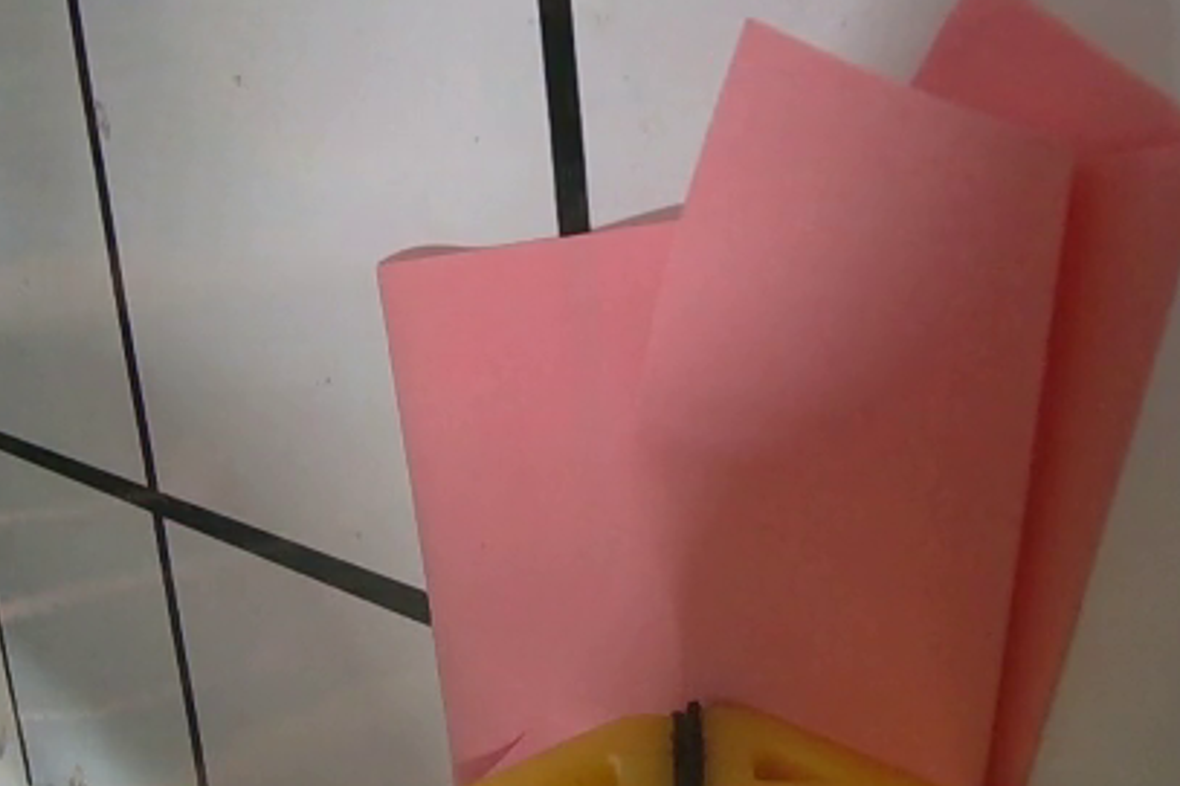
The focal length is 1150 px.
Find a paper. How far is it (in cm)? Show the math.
Location: (761, 451)
Edges: (772, 712), (805, 46)
Apparent size = sqrt((805 - 772)^2 + (712 - 46)^2) = 667 px
Real size ≈ 4.9 cm
Distance = focal length * real size / apparent size = 1150 * 4.9 / 667 = 8.4 cm
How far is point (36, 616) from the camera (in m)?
0.23
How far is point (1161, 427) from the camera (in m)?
0.06
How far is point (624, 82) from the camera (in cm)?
8.8
